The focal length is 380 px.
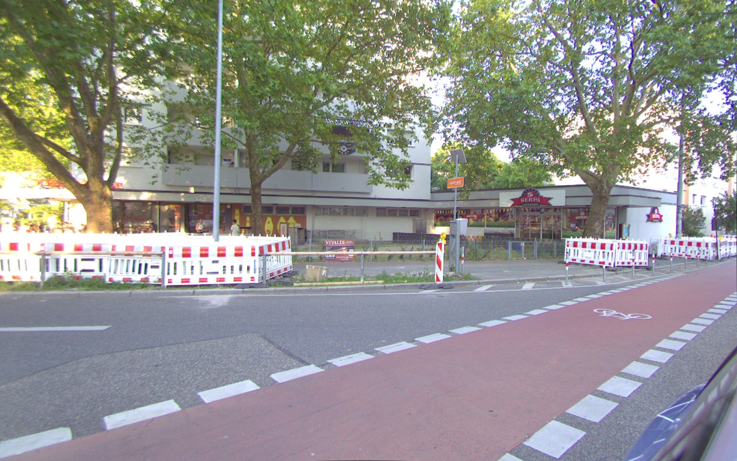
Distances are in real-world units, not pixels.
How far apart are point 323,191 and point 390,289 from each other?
21145 mm

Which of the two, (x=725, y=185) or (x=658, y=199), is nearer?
(x=658, y=199)

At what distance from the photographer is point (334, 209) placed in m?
30.5

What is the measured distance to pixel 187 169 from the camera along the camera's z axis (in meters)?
26.5

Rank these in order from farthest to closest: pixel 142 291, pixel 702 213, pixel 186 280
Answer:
pixel 702 213, pixel 186 280, pixel 142 291

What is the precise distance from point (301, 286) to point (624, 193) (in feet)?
71.8

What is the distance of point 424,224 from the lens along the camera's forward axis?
31507 mm

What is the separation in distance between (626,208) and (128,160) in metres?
34.3

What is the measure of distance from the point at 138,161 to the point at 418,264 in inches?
874

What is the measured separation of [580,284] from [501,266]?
384cm

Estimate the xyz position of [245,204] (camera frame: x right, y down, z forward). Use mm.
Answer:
(-8783, -1573, 28340)

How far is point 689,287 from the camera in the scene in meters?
10.2

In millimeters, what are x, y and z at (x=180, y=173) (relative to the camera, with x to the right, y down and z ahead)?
(-12664, -3495, 26440)

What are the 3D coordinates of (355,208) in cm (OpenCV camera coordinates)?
(-66, -141, 3080)

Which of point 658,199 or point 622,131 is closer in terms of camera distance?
point 622,131

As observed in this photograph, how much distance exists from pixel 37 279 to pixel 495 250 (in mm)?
19700

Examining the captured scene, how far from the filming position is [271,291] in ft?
29.4

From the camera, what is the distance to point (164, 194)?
81.5ft

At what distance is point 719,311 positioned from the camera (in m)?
6.93

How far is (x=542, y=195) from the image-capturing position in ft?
82.9

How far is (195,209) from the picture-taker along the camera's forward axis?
107ft

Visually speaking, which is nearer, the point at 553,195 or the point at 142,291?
the point at 142,291

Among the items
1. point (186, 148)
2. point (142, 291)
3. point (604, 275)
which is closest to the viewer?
point (142, 291)
